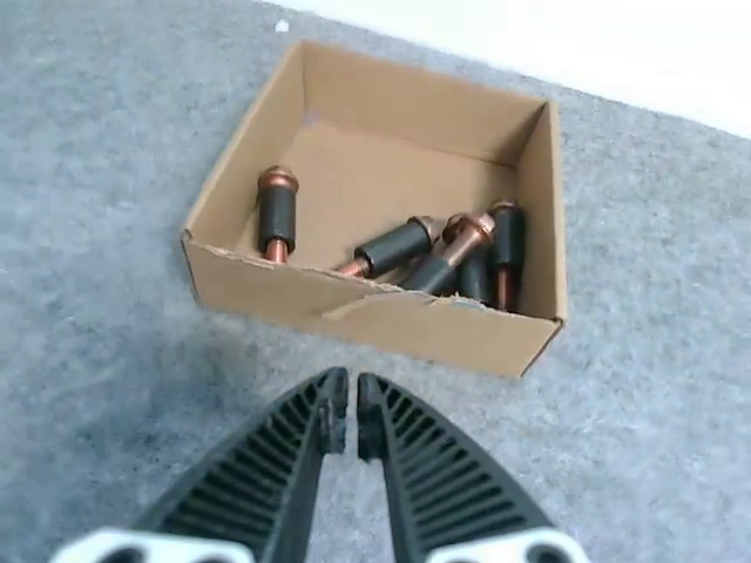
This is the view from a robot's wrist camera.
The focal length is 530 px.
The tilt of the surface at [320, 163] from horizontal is 2°.
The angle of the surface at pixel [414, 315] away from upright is 4°.
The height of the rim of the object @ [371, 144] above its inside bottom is 50 mm.
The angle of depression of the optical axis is 51°.
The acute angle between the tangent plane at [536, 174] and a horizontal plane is 87°.
